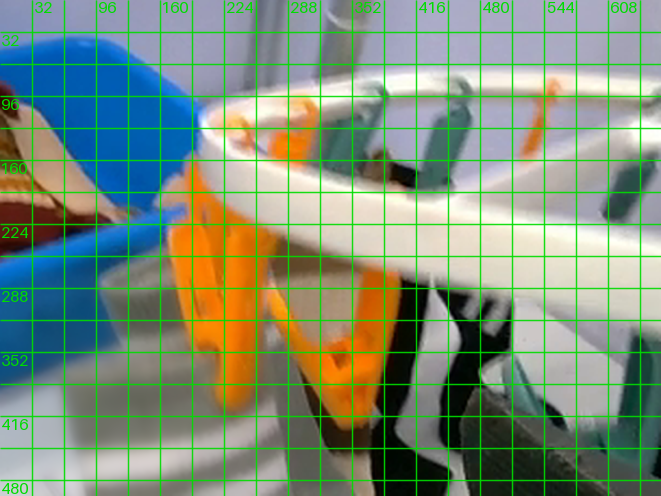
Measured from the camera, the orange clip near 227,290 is 24.8cm away.
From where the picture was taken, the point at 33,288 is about 52.4cm away.
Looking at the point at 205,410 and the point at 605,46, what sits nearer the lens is the point at 205,410.
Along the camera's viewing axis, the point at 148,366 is 25.3cm out.
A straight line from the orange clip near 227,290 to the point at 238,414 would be 4.2cm long.
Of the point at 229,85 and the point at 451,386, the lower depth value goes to the point at 451,386.
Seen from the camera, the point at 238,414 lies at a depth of 26.2cm.
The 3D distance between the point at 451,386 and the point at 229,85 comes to 53.8cm.
